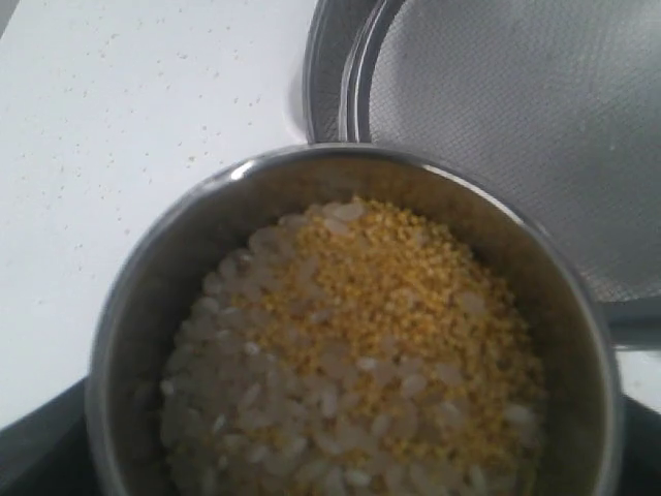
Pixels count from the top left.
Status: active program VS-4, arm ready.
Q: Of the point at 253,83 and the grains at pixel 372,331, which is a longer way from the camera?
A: the point at 253,83
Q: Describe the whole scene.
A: A shiny metal cup holding pale, rice-like grains and tiny yellow grains is seen from above. Behind it at the top right is a round metal sieve, and both are on a white surface with a few small specks scattered on it. Dark shapes show at the lower left and lower right edges.
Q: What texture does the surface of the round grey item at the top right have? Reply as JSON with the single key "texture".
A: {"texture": "fine mesh"}
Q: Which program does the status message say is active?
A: The active program is VS-4.
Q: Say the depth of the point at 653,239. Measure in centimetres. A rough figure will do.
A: around 19cm
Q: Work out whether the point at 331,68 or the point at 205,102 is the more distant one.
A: the point at 205,102
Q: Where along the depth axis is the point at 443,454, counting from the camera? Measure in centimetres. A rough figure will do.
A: around 7cm
